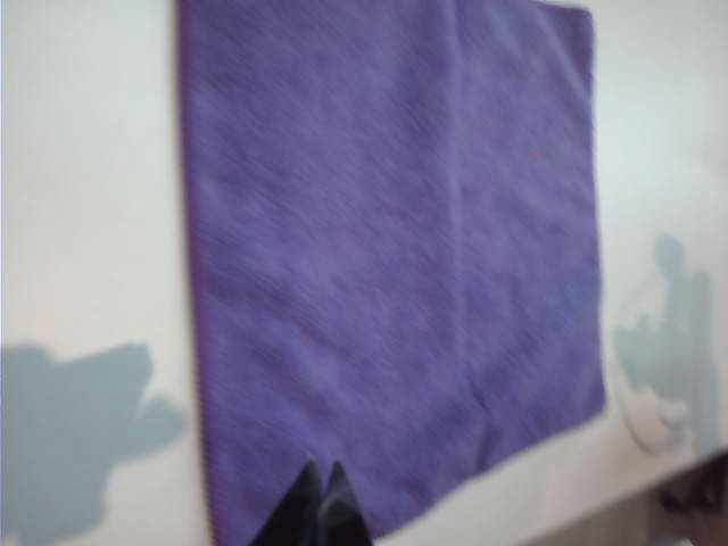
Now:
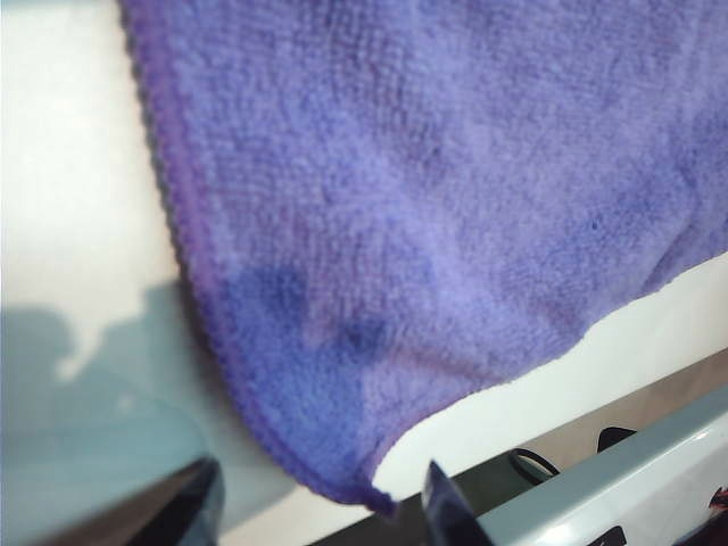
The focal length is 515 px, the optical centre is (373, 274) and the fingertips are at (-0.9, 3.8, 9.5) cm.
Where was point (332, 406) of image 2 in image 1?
out of view
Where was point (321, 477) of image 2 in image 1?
out of view
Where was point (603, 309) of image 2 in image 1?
[446, 485]
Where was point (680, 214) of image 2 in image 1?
[479, 422]
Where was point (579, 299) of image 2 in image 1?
[424, 478]
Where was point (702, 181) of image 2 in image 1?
[493, 402]
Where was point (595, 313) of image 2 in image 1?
[437, 486]
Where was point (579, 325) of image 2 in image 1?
[428, 495]
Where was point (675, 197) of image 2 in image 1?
[474, 413]
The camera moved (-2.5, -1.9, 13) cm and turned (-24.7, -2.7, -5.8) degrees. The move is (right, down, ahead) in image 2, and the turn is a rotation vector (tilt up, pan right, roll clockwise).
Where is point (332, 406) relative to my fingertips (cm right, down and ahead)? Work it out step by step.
In image 1: out of view, so can't triangulate
Depth ≈ 11.6 cm
Right of the camera = (x - centre x) * depth / focal length = (332 - 373) * 11.6 / 515 = -0.9 cm
Down from the camera = (y - centre y) * depth / focal length = (406 - 274) * 11.6 / 515 = 3.0 cm
From the fingertips = (right, down, depth) - fingertips = (-0.9, 3.0, 11.6) - (-0.9, 3.8, 9.5) = (0.0, -0.8, 2.1) cm
Between the fingers? no
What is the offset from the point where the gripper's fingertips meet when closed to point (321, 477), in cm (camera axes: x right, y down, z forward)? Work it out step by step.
In image 1: out of view, so can't triangulate
Depth ≈ 11.5 cm
Right of the camera = (x - centre x) * depth / focal length = (321 - 373) * 11.5 / 515 = -1.2 cm
Down from the camera = (y - centre y) * depth / focal length = (477 - 274) * 11.5 / 515 = 4.5 cm
From the fingertips = (right, down, depth) - fingertips = (-1.2, 4.5, 11.5) - (-0.9, 3.8, 9.5) = (-0.3, 0.7, 2.0) cm
Between the fingers? maybe
